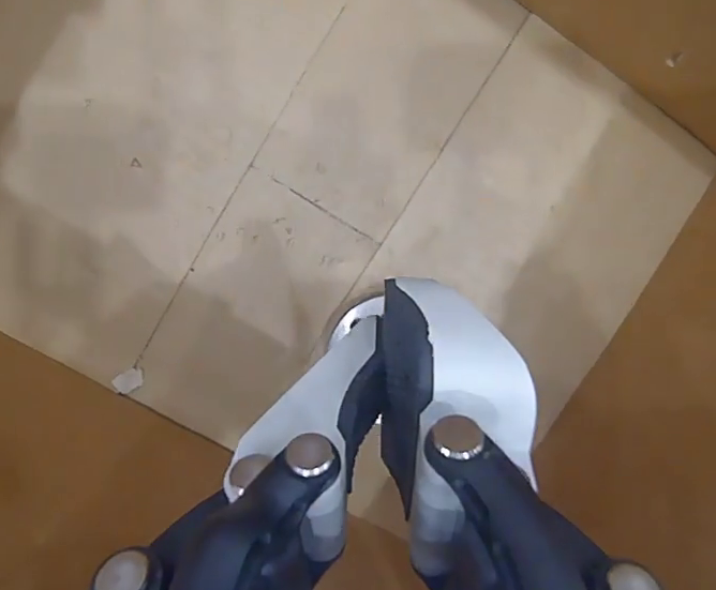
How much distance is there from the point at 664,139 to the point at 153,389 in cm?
24.4

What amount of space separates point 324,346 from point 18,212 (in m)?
0.13

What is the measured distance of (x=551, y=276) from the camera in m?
0.23

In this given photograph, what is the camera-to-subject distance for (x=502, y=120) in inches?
8.51

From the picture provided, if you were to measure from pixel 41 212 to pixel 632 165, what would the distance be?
0.812 feet

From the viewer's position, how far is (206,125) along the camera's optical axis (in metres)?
0.21

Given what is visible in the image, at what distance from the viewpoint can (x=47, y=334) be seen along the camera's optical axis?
21.5 cm

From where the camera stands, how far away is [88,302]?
21.4 centimetres

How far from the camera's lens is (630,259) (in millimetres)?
227

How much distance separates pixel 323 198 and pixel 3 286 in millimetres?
133

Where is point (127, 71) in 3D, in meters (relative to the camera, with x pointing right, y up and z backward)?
(-0.090, 0.086, -0.204)

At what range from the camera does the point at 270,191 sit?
21.2 centimetres

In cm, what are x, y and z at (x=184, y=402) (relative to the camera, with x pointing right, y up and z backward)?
(-7.5, -4.6, -22.1)

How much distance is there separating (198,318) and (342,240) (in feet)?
0.22

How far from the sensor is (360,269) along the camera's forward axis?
219 millimetres

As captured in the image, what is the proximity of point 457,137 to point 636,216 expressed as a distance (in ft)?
0.29

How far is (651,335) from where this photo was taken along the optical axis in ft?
0.67

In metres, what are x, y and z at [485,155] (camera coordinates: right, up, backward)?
(0.052, 0.059, -0.218)
